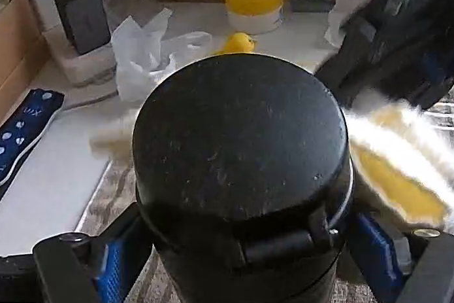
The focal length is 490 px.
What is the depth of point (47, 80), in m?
0.51
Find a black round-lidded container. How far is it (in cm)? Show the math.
Location: (238, 143)
Endpoints: (142, 211), (351, 193)
Size in the image = sqrt((351 - 142)**2 + (211 - 193)**2) = 210 px
True size ~ 4.8 cm
Distance from the camera = focal length * true size / size in the image = 490 * 4.8 / 210 = 11.2 cm
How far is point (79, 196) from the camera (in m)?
0.39
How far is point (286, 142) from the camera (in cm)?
11.2
